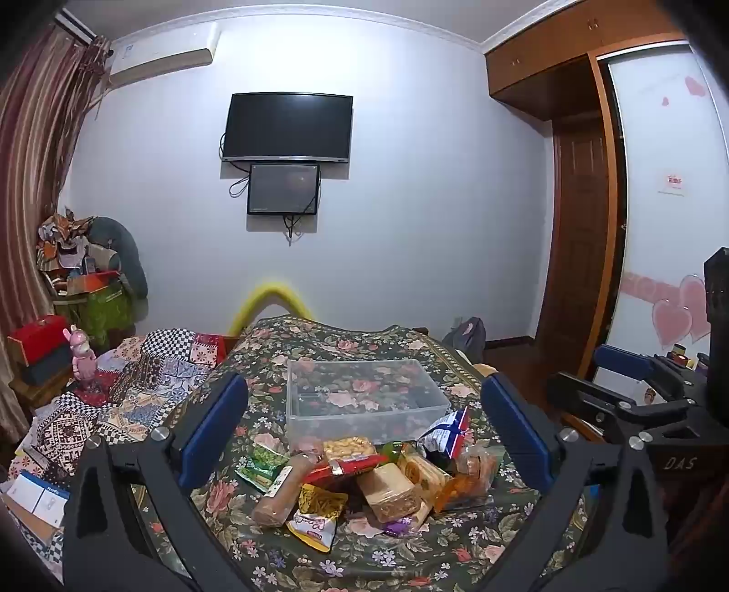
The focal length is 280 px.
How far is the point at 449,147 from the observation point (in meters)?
1.673

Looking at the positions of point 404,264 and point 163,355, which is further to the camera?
point 404,264

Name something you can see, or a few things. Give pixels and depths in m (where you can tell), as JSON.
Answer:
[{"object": "flowered bedspread", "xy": [319, 560]}, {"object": "patchwork quilt", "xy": [137, 387], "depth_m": 0.653}, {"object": "clear bin", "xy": [365, 396]}, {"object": "blue-and-white bag", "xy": [444, 433], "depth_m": 0.334}, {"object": "smaller screen", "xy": [283, 189], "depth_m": 1.430}, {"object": "yellow pouch", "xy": [315, 515], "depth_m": 0.247}]

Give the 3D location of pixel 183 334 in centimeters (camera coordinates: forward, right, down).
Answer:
(93.7, -72.3, 16.1)

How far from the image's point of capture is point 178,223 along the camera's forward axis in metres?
1.380

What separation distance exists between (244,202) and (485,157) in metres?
1.689

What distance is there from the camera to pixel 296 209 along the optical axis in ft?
4.849

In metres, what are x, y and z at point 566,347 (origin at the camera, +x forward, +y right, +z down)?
(1.833, 1.646, 0.432)

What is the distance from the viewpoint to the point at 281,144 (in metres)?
1.362

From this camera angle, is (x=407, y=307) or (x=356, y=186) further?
(x=407, y=307)

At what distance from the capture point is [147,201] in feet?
4.207

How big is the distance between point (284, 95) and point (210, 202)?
0.768 meters

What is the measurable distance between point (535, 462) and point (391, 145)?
71.49 inches

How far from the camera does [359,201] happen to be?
5.345ft

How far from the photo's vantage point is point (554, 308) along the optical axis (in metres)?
1.979

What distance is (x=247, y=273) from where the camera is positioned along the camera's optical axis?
5.150 ft

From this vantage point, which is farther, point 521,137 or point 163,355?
point 521,137

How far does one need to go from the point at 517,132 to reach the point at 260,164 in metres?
1.979
